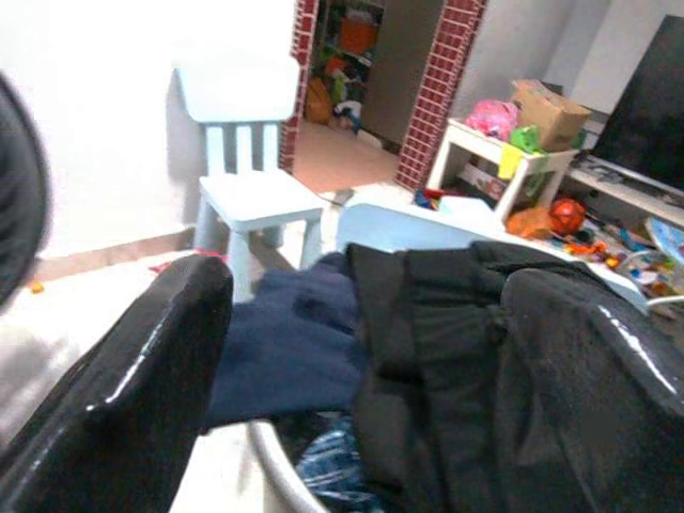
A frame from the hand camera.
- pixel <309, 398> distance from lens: 0.319m
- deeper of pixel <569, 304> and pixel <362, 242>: Pixel <362, 242>
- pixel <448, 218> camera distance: 0.532m
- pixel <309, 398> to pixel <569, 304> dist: 0.270m
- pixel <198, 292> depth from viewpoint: 0.079m
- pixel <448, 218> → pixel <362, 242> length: 0.110m
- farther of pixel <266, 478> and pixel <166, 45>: Pixel <166, 45>
